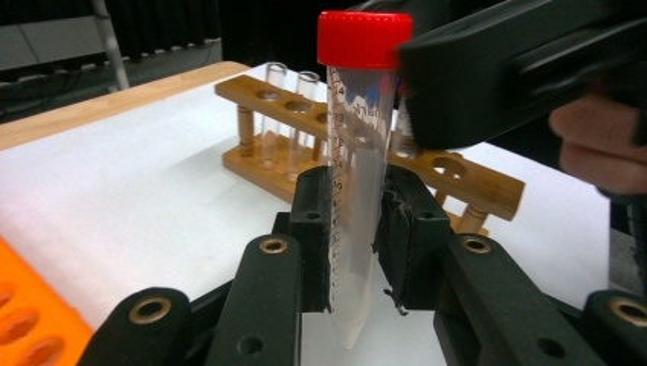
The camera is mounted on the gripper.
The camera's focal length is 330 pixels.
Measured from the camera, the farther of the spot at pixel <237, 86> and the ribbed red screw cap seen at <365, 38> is the spot at pixel <237, 86>.
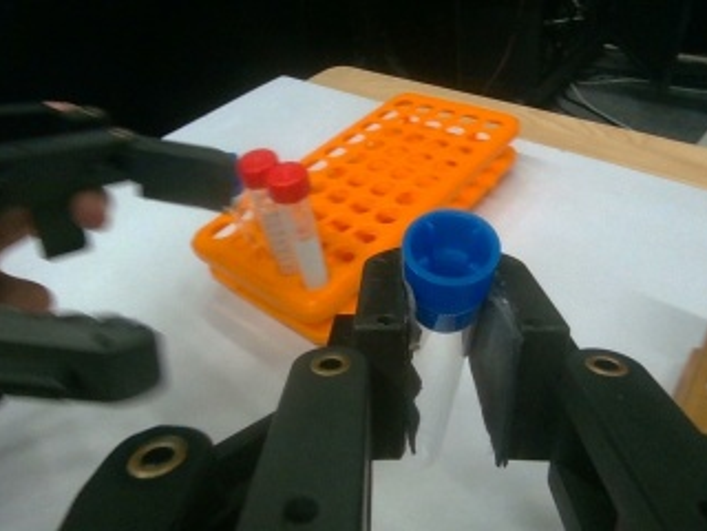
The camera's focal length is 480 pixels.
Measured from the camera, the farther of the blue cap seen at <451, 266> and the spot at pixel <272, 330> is the spot at pixel <272, 330>.
